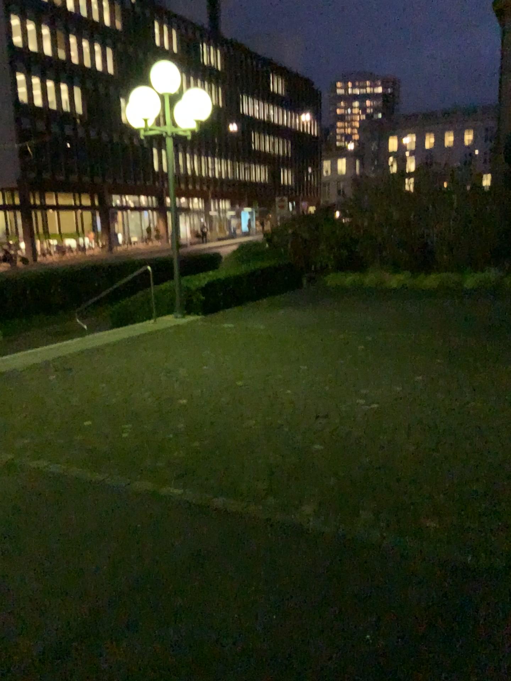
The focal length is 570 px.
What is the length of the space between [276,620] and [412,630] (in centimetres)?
52

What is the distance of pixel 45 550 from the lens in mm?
2801

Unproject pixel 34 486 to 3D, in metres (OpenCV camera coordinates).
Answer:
(-1.35, 0.95, 3.49)

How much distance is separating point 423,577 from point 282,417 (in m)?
2.11

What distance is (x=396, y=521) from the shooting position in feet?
9.60

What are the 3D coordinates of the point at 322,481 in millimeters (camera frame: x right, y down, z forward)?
(405, 889, 3398)

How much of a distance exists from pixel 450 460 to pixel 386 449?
16.3 inches

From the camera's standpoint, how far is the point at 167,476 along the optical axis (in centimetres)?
356

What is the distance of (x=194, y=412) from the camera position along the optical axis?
4672mm

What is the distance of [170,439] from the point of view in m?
4.14

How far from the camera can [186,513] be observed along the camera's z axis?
310cm

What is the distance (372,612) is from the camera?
227 cm

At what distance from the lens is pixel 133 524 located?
9.88ft

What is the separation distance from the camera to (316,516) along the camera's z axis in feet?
9.92

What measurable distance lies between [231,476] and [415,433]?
1.39 meters

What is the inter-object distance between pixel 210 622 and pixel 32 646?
68cm

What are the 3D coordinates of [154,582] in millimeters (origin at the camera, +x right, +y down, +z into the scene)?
(-445, 1112, 2527)
